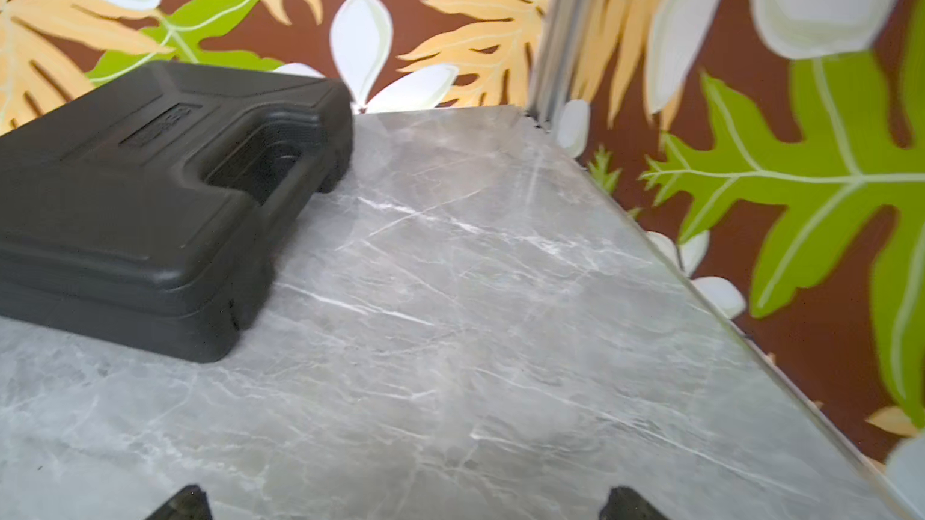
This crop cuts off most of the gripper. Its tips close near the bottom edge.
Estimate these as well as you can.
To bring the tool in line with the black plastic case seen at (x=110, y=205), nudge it left.
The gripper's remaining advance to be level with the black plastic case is 13.2 cm.
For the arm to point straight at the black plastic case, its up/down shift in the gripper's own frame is 2.8 cm up.
